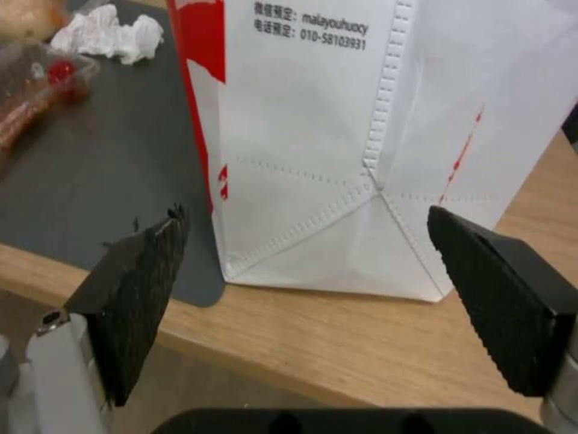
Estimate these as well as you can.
- measured depth of point (283, 76): 16.2 centimetres
- camera depth of point (66, 381): 6.1 centimetres
- camera depth of point (288, 351): 22.9 centimetres
- true distance point (125, 320) to point (288, 351): 16.5 centimetres
- point (162, 60) to point (70, 18) dist: 14.1 centimetres
- closer to viewer point (70, 18) vs point (565, 290): point (565, 290)
- which nearer point (125, 320) or point (162, 60): point (125, 320)
